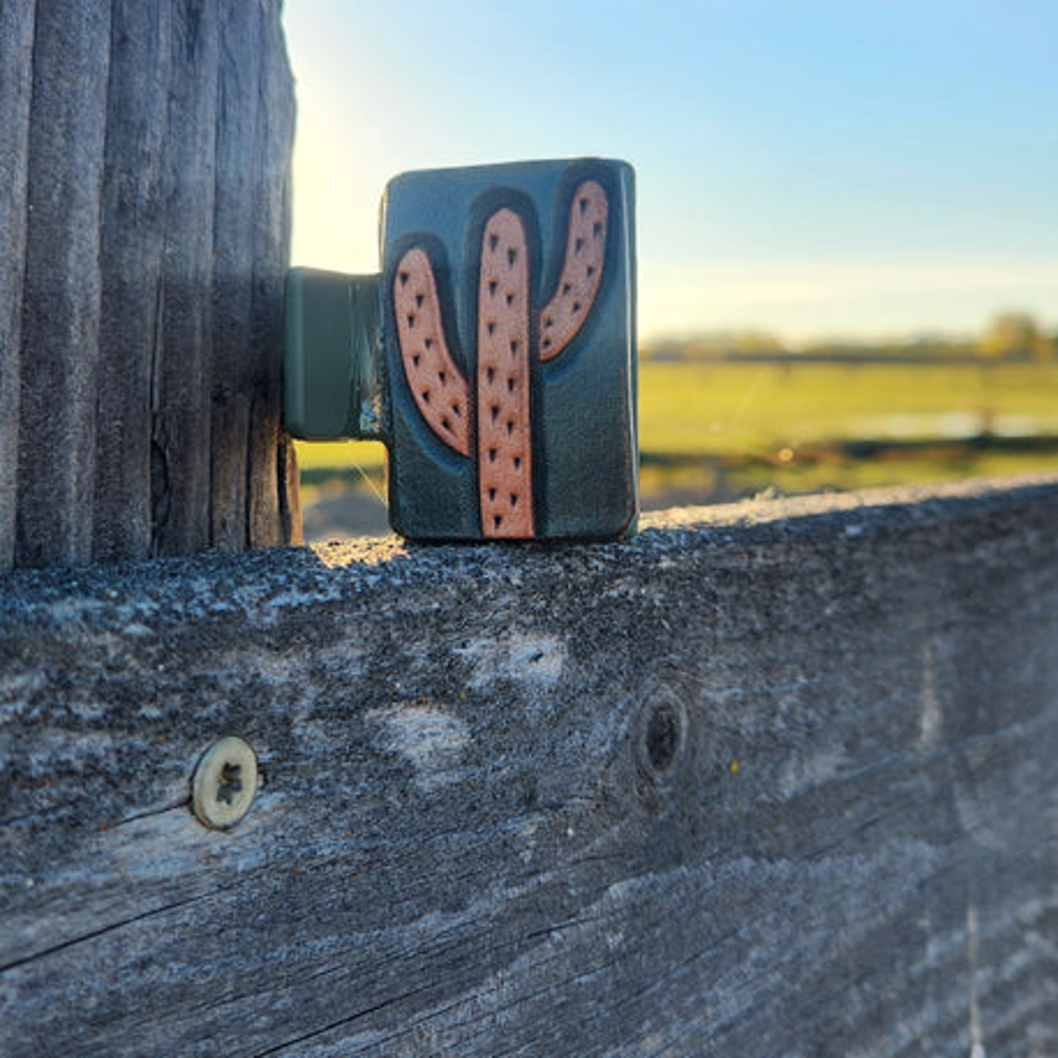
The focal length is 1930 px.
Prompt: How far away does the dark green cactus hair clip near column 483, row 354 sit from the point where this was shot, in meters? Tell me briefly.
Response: That's 0.27 meters.

